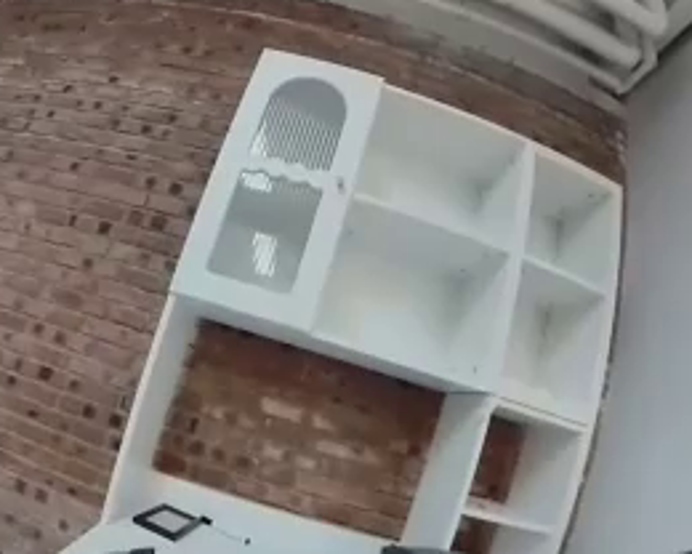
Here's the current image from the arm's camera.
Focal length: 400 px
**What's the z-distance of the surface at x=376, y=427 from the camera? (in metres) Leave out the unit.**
1.081

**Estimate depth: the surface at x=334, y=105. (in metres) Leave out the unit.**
0.952

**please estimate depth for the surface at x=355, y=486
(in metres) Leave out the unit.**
1.027

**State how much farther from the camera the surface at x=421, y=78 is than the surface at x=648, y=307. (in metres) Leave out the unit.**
0.228

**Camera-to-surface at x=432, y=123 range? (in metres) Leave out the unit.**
1.068

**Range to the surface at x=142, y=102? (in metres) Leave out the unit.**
1.248

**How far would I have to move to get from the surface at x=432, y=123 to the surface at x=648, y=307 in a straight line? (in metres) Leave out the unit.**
0.916

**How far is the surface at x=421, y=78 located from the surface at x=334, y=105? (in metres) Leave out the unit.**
0.659

